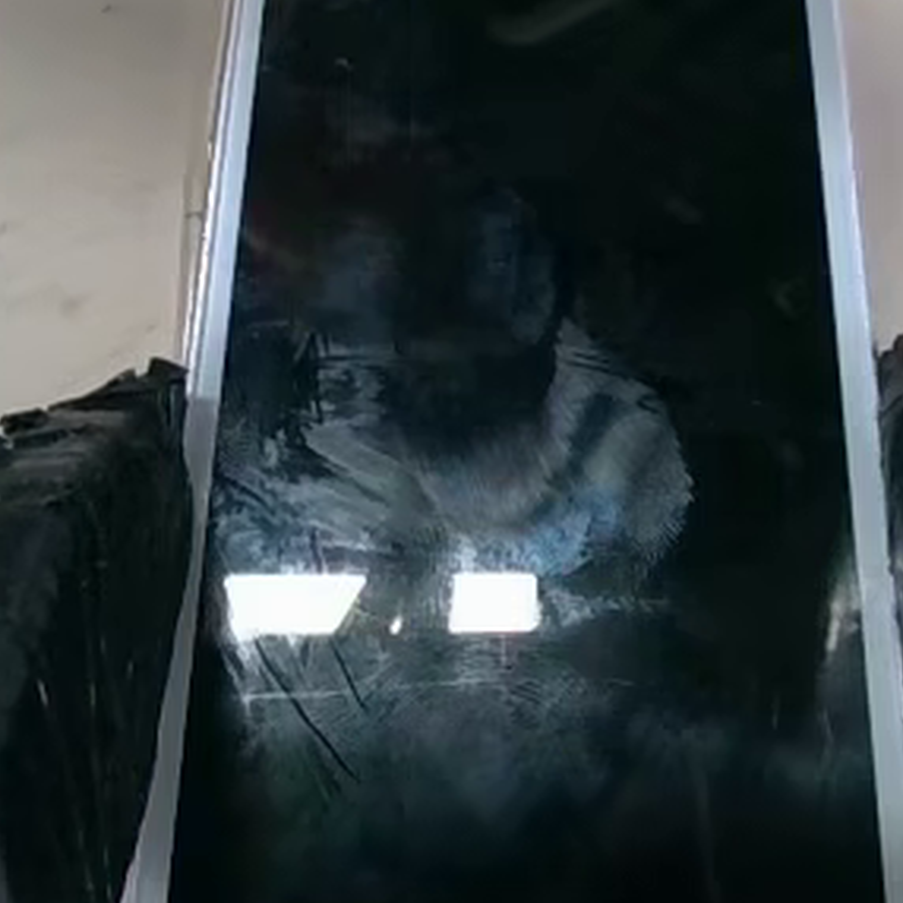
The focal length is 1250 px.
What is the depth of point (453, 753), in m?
0.087
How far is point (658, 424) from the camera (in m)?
0.096
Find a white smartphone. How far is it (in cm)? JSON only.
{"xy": [532, 797], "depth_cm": 8.6}
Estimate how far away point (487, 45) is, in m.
0.111
